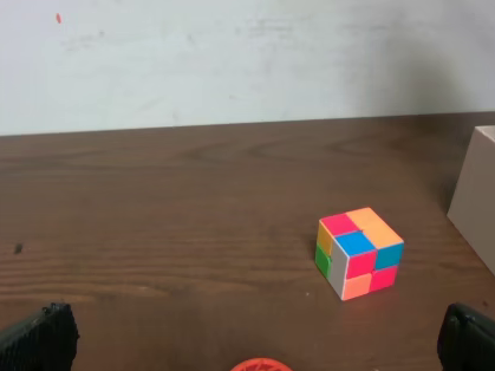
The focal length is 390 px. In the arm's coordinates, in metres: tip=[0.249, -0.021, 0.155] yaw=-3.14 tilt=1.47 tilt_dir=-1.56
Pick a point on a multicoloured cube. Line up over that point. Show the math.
Multicoloured cube: at (359, 246)
Where the gripper would land: below the image
Error right in the image ≈ 0.080 m
Error up in the image ≈ 0.162 m
Image right, in the arm's axes = (cos(yaw), sin(yaw)) = (cos(-3.14), sin(-3.14)) = (-1.000, -0.002)
Image up, in the arm's axes = (-sin(yaw), cos(yaw)) = (0.002, -1.000)
Move = error right × image right + error up × image up = 0.080 × (-1.000, -0.002) + 0.162 × (0.002, -1.000) = (-0.080, -0.162) m
Target = tip + move = (0.249, -0.021) + (-0.080, -0.162) = (0.169, -0.183) m
Length of the move = √((-0.080)² + (-0.162)²) = 0.181 m
Lined up to begin with (within 0.02 m)? 0.181 ≥ 0.02, so no
